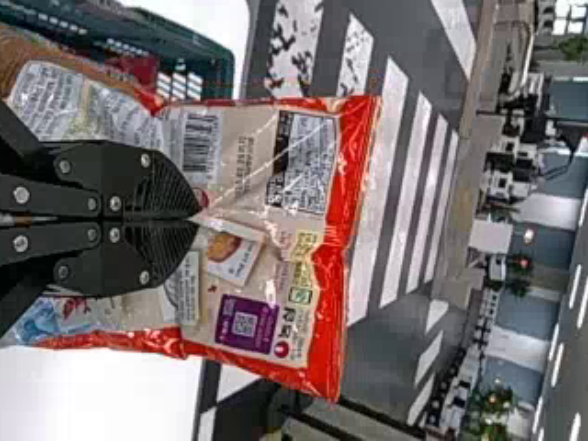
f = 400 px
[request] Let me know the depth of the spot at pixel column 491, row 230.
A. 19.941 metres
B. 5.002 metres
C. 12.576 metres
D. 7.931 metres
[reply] D
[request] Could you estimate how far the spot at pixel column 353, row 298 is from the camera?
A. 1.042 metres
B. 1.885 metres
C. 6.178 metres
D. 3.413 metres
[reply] D
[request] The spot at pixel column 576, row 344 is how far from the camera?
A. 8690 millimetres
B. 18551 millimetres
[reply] A
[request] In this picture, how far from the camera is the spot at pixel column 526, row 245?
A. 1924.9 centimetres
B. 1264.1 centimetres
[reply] B
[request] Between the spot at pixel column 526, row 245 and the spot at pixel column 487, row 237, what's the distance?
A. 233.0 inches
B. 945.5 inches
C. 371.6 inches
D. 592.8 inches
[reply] A
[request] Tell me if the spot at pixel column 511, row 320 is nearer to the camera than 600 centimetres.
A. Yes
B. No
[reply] B
